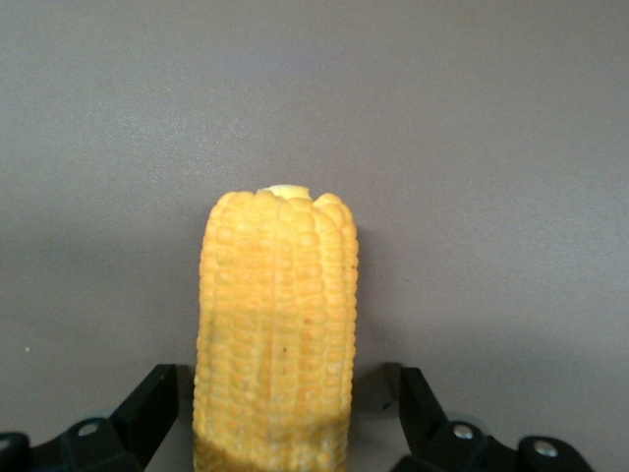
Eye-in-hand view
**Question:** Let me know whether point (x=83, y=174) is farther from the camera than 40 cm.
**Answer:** Nope

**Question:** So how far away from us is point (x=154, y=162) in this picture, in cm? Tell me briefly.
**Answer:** Roughly 15.4 cm from the viewpoint.

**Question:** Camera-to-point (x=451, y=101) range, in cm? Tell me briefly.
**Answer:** Estimated at 15.3 cm.

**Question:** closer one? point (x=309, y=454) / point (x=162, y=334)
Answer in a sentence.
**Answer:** Point (x=309, y=454) is closer.

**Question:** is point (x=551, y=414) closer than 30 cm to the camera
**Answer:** Yep

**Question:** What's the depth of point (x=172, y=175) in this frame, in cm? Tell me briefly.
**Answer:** Somewhere near 15.4 cm.

